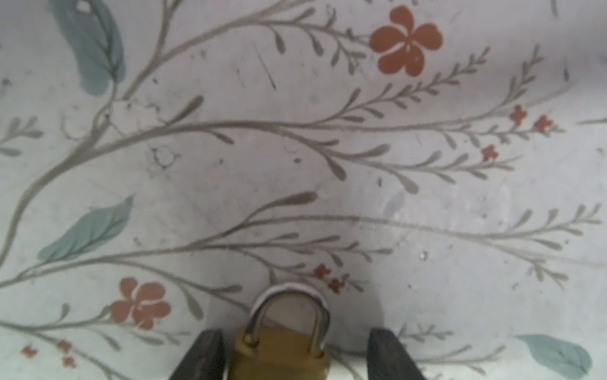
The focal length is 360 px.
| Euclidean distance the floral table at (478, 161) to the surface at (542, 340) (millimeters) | 56 |
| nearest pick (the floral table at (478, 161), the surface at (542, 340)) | floral table at (478, 161) |
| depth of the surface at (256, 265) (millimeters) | 93 |
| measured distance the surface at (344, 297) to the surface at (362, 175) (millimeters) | 32 |
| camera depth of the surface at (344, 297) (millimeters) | 98 |
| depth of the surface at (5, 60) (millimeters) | 72 |
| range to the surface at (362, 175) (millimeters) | 85 |
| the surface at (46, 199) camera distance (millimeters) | 84 |
